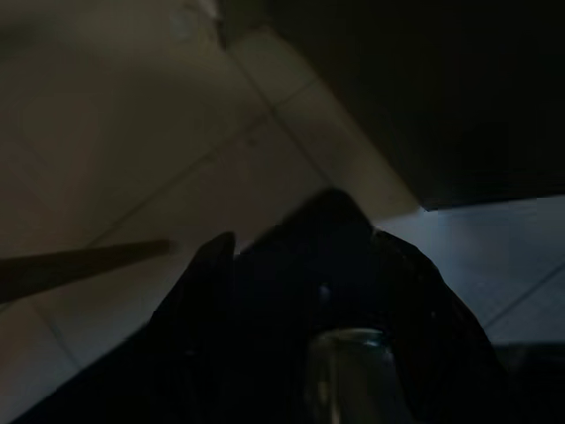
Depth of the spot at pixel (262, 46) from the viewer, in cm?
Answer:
68.3
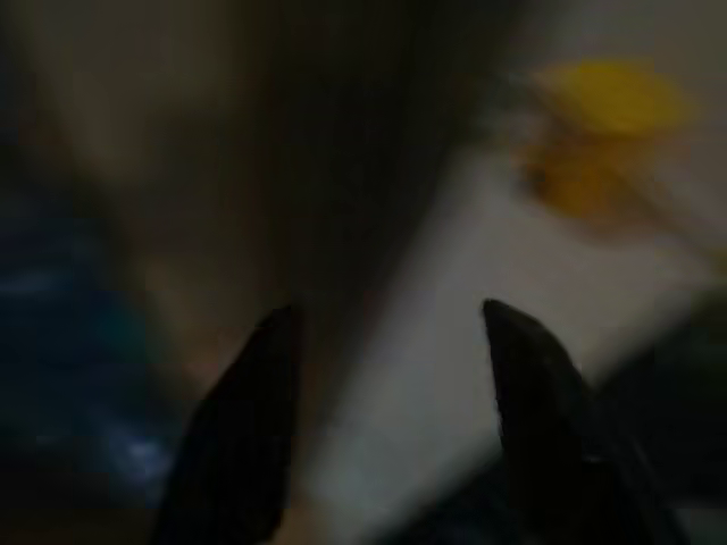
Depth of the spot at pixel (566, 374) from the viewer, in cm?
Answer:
8.1
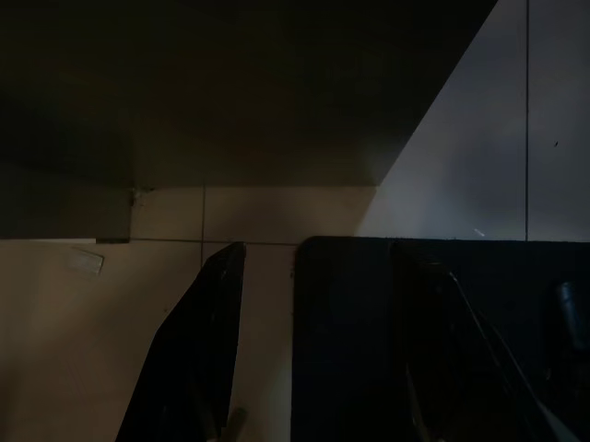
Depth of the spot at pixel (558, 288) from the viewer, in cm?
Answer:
60.9
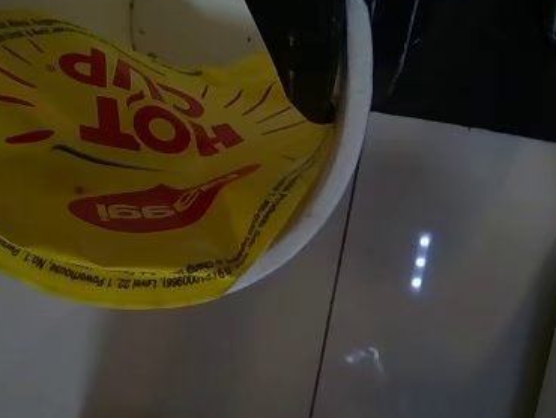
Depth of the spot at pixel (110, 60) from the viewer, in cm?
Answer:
15.8
